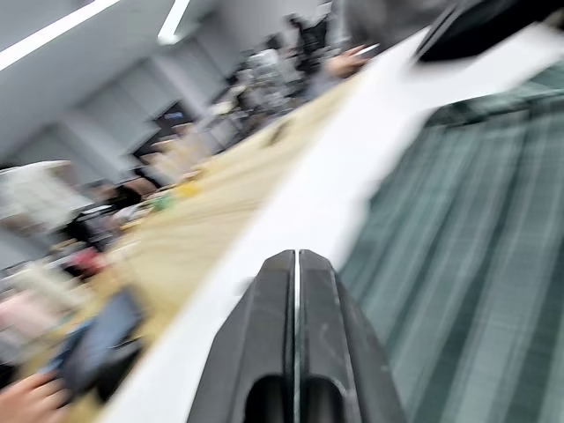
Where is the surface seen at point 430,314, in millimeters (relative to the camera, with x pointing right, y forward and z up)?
(92, 174, -54)

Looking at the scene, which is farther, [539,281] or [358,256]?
[358,256]

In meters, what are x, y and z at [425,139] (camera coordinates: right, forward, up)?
(0.154, 0.302, 0.103)

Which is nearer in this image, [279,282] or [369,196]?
[279,282]

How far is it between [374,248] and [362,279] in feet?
0.106

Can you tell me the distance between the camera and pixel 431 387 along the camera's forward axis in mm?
147

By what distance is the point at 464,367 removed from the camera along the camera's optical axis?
5.70 inches

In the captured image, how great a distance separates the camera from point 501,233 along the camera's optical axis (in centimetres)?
18.1

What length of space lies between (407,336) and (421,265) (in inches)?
2.18

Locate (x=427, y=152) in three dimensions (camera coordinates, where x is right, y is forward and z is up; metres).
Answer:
(0.148, 0.285, 0.084)

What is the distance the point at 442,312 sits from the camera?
0.558ft

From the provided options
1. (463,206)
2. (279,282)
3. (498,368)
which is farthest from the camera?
(463,206)

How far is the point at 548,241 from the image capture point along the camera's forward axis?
16.0 cm

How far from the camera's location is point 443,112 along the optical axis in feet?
1.035

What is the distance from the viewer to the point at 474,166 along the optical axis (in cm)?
23.4

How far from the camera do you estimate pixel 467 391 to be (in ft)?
0.450

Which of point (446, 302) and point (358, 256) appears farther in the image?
point (358, 256)

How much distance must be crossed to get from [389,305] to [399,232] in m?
0.071

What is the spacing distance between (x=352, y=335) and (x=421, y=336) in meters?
0.136

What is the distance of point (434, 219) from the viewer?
0.729 ft

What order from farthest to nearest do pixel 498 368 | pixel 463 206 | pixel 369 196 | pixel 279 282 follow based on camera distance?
pixel 369 196
pixel 463 206
pixel 498 368
pixel 279 282

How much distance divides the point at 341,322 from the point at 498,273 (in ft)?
0.514

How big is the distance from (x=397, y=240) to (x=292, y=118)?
65.4 cm
